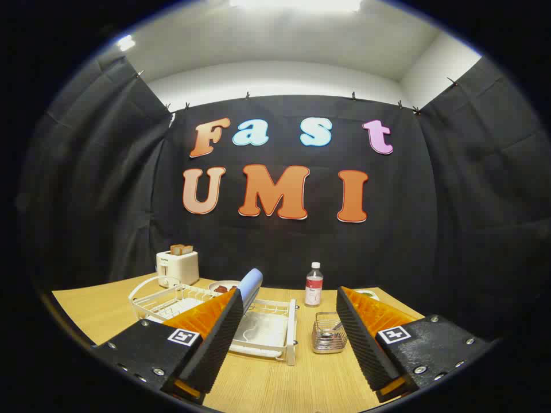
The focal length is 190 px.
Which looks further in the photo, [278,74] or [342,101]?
[278,74]

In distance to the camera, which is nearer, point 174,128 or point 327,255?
point 327,255

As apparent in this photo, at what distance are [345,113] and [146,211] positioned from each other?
144.5cm

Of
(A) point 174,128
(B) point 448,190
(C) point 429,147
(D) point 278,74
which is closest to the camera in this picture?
(B) point 448,190

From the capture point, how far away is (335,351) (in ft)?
0.832

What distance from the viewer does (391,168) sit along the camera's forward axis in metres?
0.890

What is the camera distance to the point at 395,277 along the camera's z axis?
75.8 cm

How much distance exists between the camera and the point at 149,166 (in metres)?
1.017

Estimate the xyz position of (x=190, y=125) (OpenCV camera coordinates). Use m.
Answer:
(-0.605, -0.654, 1.120)

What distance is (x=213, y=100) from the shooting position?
124.1cm

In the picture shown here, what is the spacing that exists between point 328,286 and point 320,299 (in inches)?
7.80

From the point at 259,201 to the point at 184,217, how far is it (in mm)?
444

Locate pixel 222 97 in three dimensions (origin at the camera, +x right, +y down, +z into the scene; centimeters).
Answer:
(-44.8, -102.1, 124.2)

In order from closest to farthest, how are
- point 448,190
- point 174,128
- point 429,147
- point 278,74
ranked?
point 448,190
point 429,147
point 174,128
point 278,74

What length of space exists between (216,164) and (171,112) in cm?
80.4

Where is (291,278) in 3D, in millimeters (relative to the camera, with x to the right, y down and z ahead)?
(74, 391, 830)

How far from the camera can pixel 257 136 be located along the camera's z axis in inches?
40.48

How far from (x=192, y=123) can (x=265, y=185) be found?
0.806 meters

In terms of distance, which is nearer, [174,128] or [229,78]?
[174,128]

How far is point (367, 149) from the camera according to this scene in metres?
0.931

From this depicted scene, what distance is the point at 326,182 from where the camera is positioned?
2.979ft

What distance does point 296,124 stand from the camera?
102.2cm

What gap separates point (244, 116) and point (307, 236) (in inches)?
36.52
